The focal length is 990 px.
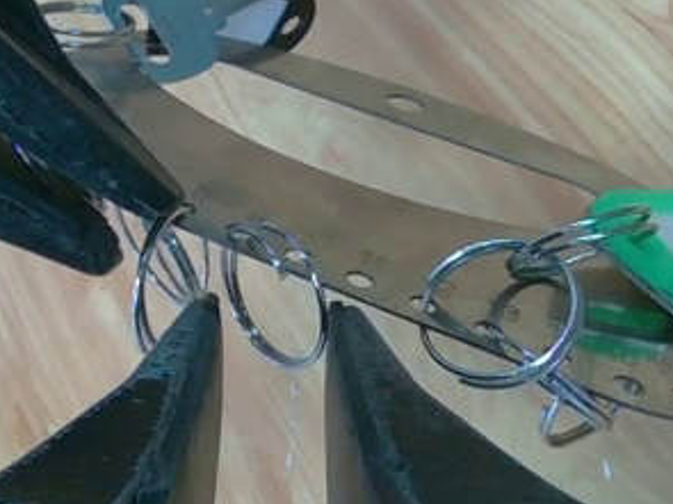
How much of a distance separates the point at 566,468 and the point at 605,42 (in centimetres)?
10.5

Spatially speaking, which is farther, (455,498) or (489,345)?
(489,345)

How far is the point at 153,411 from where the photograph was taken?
0.326ft

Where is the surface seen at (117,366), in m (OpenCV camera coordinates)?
(-0.085, 0.044, 0.379)

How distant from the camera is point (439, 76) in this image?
0.892 ft

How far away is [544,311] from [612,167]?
98 mm

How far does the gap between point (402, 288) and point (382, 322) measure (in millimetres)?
139

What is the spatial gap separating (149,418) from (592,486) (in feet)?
0.565

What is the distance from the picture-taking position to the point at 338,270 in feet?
0.478

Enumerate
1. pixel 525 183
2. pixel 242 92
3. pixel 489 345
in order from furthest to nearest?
pixel 242 92
pixel 525 183
pixel 489 345

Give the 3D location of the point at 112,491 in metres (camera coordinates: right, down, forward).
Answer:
(-0.018, 0.019, 0.080)

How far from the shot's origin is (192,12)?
19.8cm

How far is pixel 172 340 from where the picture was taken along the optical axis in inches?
4.88

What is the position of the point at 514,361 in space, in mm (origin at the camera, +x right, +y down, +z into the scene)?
(26, 16, 149)

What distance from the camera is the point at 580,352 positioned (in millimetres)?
151

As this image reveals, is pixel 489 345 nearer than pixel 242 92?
Yes

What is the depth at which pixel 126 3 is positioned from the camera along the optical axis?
197mm

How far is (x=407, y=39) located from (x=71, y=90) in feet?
0.546

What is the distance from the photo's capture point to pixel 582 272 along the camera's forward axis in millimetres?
158

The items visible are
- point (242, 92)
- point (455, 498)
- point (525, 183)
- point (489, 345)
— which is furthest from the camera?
point (242, 92)

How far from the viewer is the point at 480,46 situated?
26.3cm
